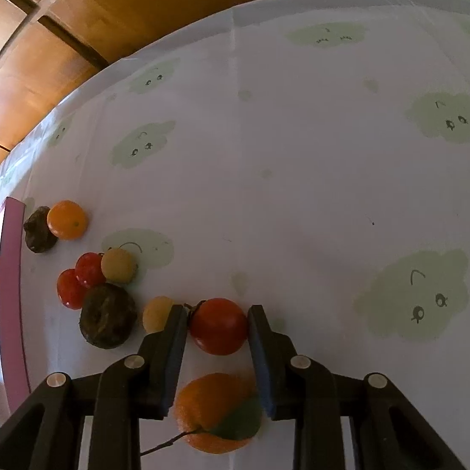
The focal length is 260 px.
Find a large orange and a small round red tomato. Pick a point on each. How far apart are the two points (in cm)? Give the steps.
Large orange: at (67, 221), depth ≈ 18.5 cm
Small round red tomato: at (218, 326), depth ≈ 11.1 cm
Offset across the image ≈ 13.2 cm
Depth offset = 18.5 − 11.1 = 7.4 cm
Total distance = √(offset across the image² + depth offset²) = √(13.2² + 7.4²) = 15.1 cm
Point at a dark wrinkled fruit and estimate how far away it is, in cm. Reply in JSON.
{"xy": [110, 311], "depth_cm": 14.2}
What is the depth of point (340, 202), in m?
0.122
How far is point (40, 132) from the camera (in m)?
0.344
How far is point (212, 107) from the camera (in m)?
0.177
